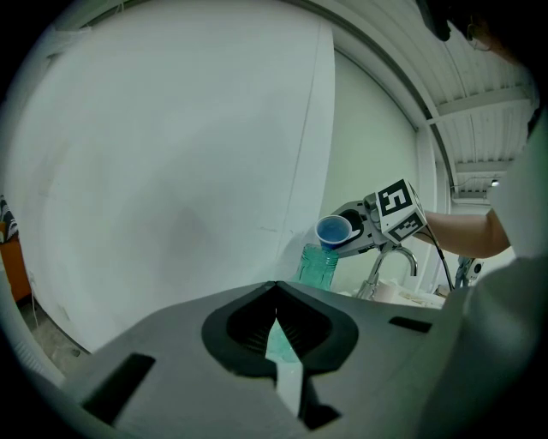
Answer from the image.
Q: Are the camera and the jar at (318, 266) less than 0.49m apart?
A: yes
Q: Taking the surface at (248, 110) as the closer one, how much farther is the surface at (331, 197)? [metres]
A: approx. 0.260m
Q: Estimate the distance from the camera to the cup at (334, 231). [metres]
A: approx. 0.273m
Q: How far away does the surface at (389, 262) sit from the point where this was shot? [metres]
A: approx. 0.667m
